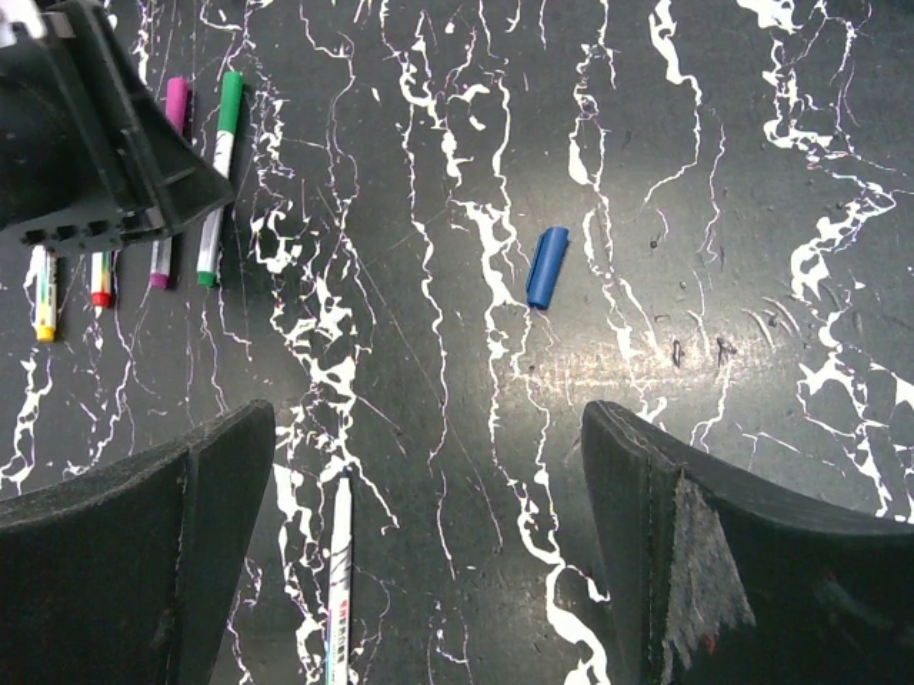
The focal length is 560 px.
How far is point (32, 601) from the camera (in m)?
0.061
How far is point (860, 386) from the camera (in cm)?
25.3
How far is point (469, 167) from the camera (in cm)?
31.8
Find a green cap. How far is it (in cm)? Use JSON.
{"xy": [233, 84], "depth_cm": 35.8}
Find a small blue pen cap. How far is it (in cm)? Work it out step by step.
Pixel: (553, 241)
Endpoints: (534, 307), (556, 227)
Size in pixels = √((556 − 534)² + (307 − 227)²) = 83 px
Real size ≈ 4.3 cm
Depth = focal length × real size / size in pixels = 560 × 4.3 / 83 = 29.0 cm
